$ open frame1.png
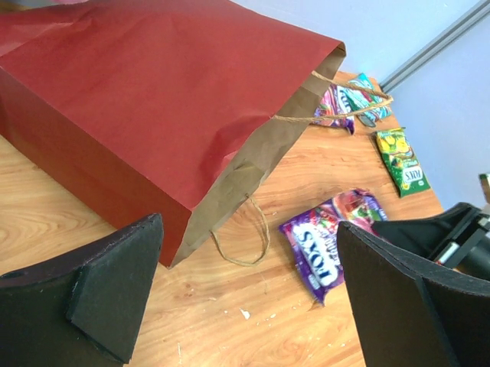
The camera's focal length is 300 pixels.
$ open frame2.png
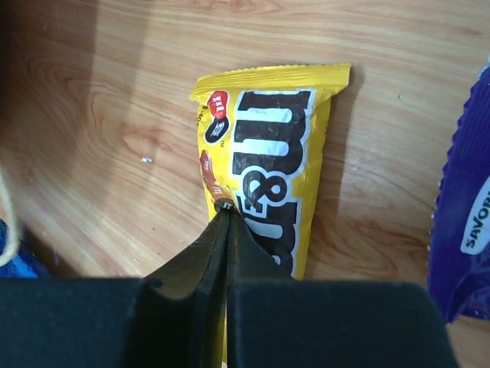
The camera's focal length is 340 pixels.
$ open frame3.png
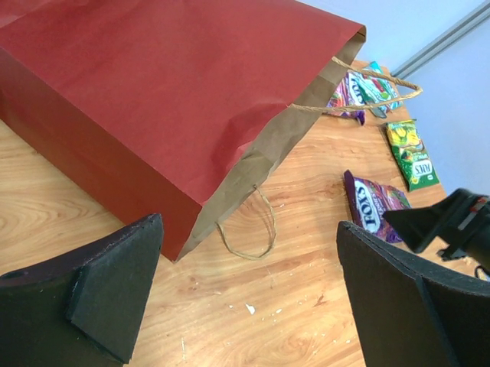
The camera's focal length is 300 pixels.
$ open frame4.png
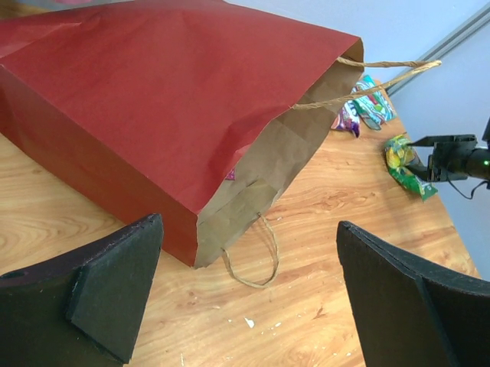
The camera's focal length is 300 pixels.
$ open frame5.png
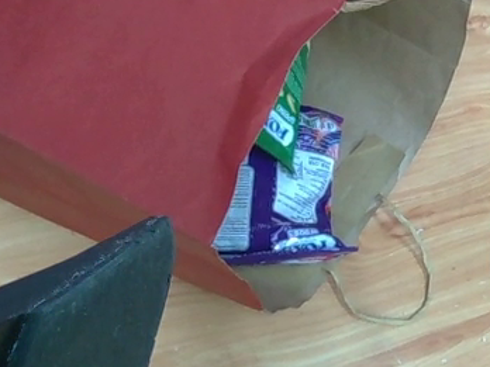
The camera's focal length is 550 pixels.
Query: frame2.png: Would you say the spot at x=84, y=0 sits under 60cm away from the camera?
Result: yes
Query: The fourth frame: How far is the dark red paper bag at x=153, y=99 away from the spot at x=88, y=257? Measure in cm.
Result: I get 17.6cm.
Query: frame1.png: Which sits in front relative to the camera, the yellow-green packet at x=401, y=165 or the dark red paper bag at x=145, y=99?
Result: The dark red paper bag.
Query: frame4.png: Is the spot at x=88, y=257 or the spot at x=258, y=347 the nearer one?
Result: The spot at x=88, y=257, by the look of it.
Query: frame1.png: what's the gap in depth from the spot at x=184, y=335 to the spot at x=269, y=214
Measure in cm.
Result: It's 13.4cm farther away.
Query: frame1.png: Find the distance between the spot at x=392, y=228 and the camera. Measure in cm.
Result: 41.7cm from the camera.
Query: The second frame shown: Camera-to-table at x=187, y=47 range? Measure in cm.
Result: That's 17.2cm.
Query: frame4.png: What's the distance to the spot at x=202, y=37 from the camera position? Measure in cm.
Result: Looks like 26.6cm.
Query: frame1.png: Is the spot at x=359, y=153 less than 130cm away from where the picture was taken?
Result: yes
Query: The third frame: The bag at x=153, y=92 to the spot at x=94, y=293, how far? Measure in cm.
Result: Close to 18.6cm.
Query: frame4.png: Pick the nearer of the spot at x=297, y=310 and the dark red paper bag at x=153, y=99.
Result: Looks like the dark red paper bag at x=153, y=99.
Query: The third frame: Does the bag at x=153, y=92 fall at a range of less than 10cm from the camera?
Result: no
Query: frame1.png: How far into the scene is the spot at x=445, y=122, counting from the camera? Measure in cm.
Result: It's 78.0cm away.
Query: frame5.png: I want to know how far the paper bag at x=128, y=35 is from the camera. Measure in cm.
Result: 27.0cm, roughly.
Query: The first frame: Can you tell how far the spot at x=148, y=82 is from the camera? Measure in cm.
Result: About 26.6cm.
